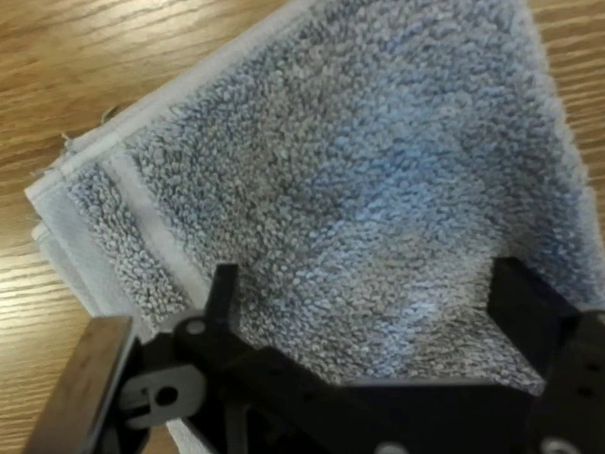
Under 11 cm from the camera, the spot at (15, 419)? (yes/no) no
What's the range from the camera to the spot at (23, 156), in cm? 18.3 cm
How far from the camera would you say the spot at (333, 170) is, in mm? 160 mm
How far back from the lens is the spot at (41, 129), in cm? 17.9 cm
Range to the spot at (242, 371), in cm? 9.0 cm
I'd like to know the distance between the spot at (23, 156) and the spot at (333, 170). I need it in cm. 12.5 cm
